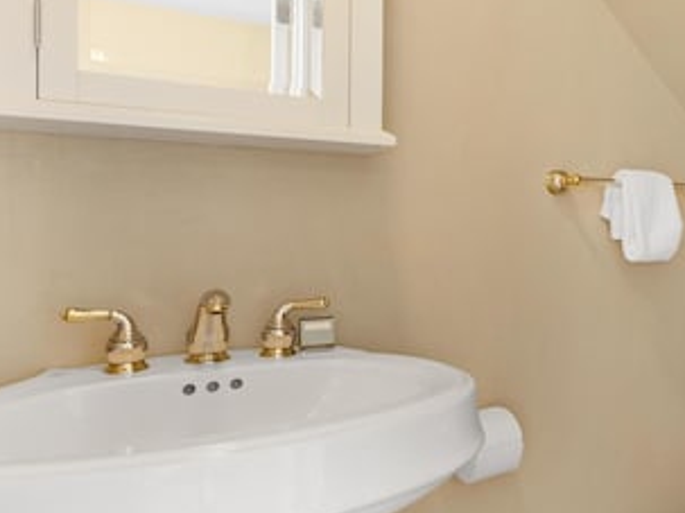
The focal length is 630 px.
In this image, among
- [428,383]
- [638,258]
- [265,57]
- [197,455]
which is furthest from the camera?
[638,258]

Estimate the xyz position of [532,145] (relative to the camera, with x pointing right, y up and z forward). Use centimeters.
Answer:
(42, 24, 131)

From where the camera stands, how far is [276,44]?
1.08 meters

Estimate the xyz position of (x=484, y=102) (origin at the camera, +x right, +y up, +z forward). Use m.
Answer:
(0.30, 0.32, 1.28)

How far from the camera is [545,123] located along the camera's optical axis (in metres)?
1.32

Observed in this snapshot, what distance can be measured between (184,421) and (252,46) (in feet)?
1.92

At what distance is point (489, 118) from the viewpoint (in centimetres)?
128

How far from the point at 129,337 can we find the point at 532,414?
804 mm

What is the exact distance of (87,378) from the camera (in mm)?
974

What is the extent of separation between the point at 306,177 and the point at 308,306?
234mm

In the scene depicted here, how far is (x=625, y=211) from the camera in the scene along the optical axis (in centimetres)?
131

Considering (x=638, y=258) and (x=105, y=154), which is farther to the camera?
(x=638, y=258)

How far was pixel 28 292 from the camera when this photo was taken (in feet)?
3.39

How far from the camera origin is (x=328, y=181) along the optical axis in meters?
1.18

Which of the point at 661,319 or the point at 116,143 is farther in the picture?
the point at 661,319

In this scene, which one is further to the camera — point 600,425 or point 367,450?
point 600,425

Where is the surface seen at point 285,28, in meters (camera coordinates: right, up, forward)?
(-0.08, 0.38, 1.09)

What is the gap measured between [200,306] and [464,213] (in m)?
0.53

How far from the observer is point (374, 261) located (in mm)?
1200

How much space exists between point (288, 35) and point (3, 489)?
0.77 metres

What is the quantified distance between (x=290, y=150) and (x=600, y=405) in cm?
89

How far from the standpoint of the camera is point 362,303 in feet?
3.91

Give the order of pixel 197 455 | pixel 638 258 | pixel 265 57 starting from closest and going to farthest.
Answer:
pixel 197 455 → pixel 265 57 → pixel 638 258
